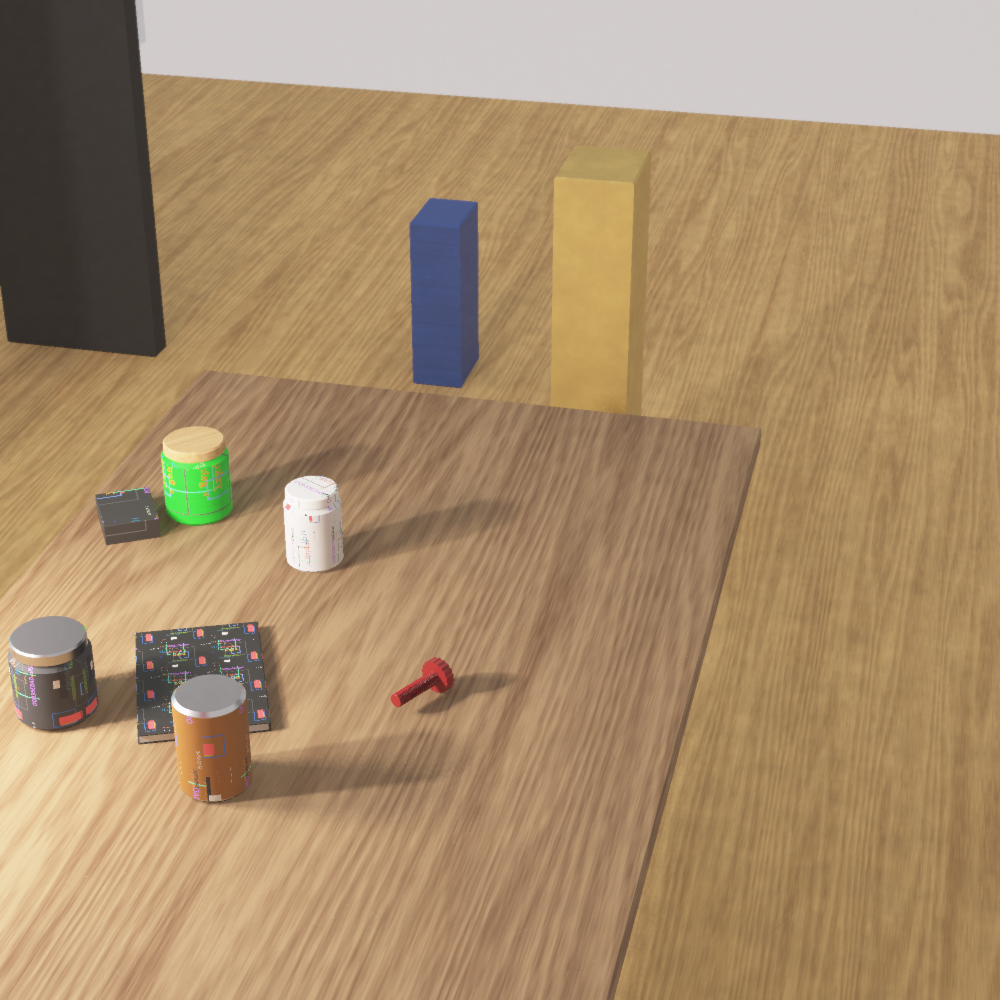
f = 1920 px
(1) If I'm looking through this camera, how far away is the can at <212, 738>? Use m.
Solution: 1.89 meters.
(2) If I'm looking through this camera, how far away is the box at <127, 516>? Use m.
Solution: 2.39 meters.
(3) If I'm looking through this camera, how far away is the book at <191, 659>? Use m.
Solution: 2.14 meters.
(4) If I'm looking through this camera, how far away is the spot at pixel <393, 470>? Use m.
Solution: 2.56 meters.
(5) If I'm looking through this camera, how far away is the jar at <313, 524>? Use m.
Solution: 2.29 meters.
